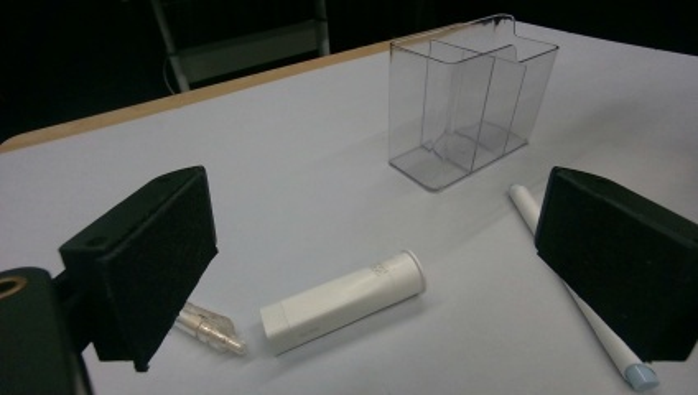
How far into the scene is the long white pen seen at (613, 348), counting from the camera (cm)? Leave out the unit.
17.2

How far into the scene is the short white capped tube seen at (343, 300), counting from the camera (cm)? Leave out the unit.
18.6

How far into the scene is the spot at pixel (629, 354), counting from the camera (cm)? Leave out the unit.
16.6

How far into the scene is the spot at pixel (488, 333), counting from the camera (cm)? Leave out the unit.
18.9

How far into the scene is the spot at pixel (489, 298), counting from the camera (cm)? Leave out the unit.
20.6

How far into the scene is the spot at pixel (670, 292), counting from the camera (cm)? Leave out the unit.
6.1

